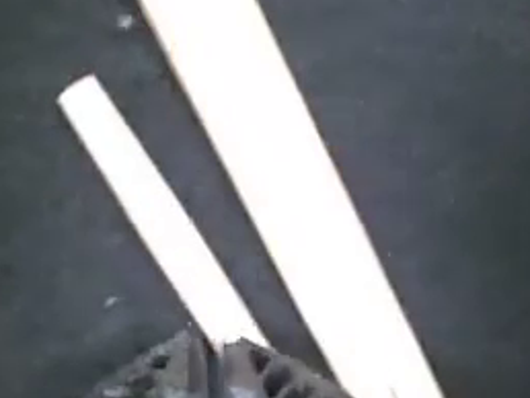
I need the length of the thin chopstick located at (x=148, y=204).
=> 0.044 m
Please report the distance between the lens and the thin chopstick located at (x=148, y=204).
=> 0.131 m
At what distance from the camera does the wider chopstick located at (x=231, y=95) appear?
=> 0.124 m
